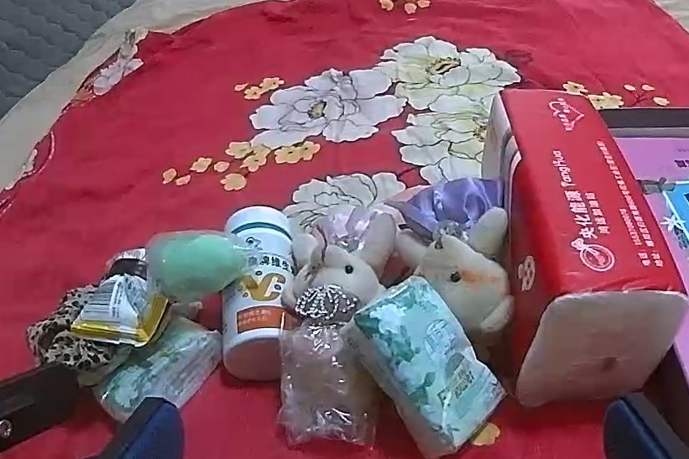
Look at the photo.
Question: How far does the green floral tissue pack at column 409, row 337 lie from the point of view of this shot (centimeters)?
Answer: 22.2 centimeters

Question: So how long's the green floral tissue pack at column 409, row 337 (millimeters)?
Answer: 75 millimeters

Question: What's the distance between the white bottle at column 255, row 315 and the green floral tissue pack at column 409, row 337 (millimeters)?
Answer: 96 millimeters

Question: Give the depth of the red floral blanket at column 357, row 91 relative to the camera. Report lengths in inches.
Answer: 20.4 inches

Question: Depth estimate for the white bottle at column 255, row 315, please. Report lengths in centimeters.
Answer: 27.1 centimeters

